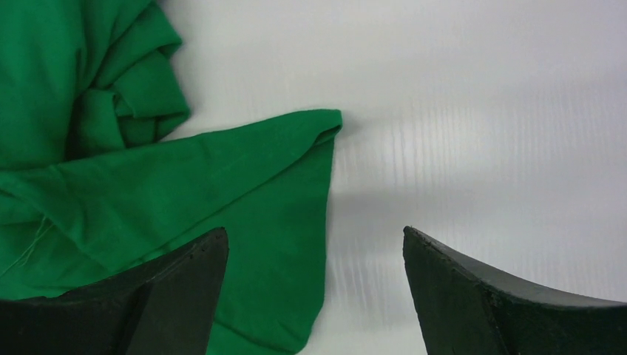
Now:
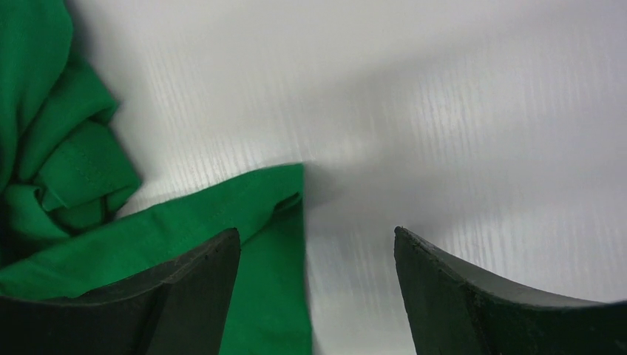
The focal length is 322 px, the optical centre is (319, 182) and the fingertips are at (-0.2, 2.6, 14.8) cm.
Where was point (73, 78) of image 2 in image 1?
[152, 13]
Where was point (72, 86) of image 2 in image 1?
[151, 19]
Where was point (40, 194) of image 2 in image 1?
[115, 99]
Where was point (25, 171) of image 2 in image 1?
[104, 79]
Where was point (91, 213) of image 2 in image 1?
[146, 130]
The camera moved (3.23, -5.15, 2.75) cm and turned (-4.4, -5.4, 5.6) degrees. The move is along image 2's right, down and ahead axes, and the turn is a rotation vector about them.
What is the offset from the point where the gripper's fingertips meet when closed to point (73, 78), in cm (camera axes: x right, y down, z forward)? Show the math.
In image 1: (152, 13)
Lens distortion: small
With the camera's turn undone = (152, 13) rotated by (4.4, 5.4, -5.6) degrees = (166, 5)
Parallax in x = 166 - 73 = 93 px
Pixels from centre = 166 - 319 = -153 px
Depth = (focal length * move right - pixels from centre * move ahead) / parallax = (322 * 3.23 - (-153) * 2.75) / 93 = (1040.06 - (-420.75)) / 93 = 1460.81 / 93 = 15.7 cm
Right of the camera: about -12.2 cm
Down from the camera: about -5.2 cm
From the fingertips = (right, down, depth) - fingertips = (-12.2, -5.2, 15.7) - (-0.2, 2.6, 14.8) = (-12.0, -7.8, 0.9) cm
Between the fingers? no
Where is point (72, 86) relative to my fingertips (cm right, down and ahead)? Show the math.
In image 1: (151, 19)
Lens distortion: small
With the camera's turn undone = (151, 19) rotated by (4.4, 5.4, -5.6) degrees = (166, 11)
Parallax in x = 166 - 72 = 94 px
Pixels from centre = 166 - 319 = -153 px
Depth = (focal length * move right - pixels from centre * move ahead) / parallax = (322 * 3.23 - (-153) * 2.75) / 94 = (1040.06 - (-420.75)) / 94 = 1460.81 / 94 = 15.5 cm
Right of the camera: about -12.1 cm
Down from the camera: about -4.7 cm
From the fingertips = (right, down, depth) - fingertips = (-12.1, -4.7, 15.5) - (-0.2, 2.6, 14.8) = (-11.9, -7.3, 0.7) cm
Between the fingers? no
